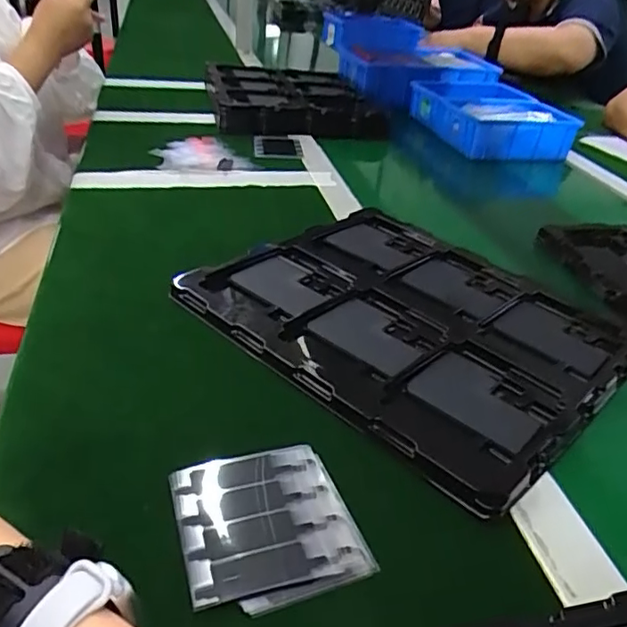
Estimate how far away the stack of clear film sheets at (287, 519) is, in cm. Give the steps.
Opposite edges: (190, 600), (377, 564)
Real size: about 10.7 cm
Size in pixels = sqrt((377 - 190)^2 + (600 - 564)^2) = 190 px
Focal length: about 580 px
Distance = focal length * real size / size in pixels = 580 * 10.7 / 190 = 32.7 cm
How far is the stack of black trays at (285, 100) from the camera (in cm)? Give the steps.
Opposite edges: (209, 98), (383, 112)
Real size: about 29.4 cm
Size in pixels = sqrt((383 - 209)^2 + (112 - 98)^2) = 175 px
Distance = focal length * real size / size in pixels = 580 * 29.4 / 175 = 97.4 cm
